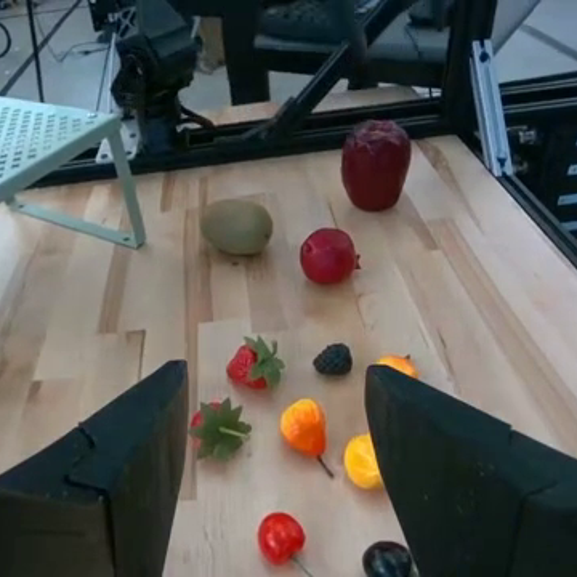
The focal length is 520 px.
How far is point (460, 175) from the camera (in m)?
0.560
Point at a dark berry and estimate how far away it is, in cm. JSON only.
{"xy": [334, 361], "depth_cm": 36.4}
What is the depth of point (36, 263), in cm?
52.5
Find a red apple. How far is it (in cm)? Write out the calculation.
Location: (377, 146)
Opposite edges: (376, 121), (376, 210)
Apparent span = 210 − 121 = 89 px
Real span ≈ 8.6 cm
Depth = focal length × real span / apparent span = 520 × 8.6 / 89 = 50.2 cm
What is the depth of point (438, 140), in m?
0.627
